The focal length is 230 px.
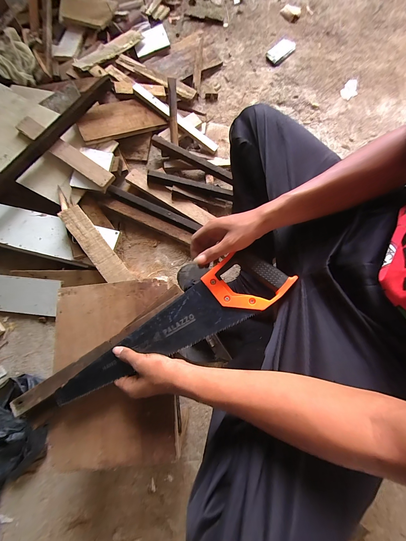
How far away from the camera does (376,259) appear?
326mm

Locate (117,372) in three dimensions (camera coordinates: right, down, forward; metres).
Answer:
(-0.143, 0.170, 0.377)

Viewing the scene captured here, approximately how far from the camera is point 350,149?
81.7 cm

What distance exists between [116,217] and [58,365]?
1.512 feet

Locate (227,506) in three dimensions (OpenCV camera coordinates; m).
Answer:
(0.029, 0.276, 0.264)

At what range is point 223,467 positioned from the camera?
30.0 centimetres

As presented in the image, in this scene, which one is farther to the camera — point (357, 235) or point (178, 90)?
point (178, 90)

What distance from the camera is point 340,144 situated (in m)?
0.82

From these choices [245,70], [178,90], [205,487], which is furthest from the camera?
[245,70]

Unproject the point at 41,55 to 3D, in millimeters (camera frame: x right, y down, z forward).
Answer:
(-607, -808, 851)

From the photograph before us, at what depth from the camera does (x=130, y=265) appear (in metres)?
0.70

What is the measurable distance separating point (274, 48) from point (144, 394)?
1293 millimetres

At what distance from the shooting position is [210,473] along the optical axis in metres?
0.31

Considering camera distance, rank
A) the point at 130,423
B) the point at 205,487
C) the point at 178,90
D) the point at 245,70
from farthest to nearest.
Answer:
the point at 245,70 → the point at 178,90 → the point at 130,423 → the point at 205,487

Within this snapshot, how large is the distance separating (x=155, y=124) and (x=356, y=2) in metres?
1.09

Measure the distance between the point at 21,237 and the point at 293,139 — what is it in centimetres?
76.2

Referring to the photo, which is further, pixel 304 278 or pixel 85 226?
pixel 85 226

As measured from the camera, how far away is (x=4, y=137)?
699 mm

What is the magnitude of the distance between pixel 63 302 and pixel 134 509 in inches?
20.96

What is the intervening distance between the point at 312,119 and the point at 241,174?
57.7 cm

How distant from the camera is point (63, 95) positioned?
737 millimetres

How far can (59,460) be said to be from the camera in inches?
15.01

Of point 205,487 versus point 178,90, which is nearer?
point 205,487
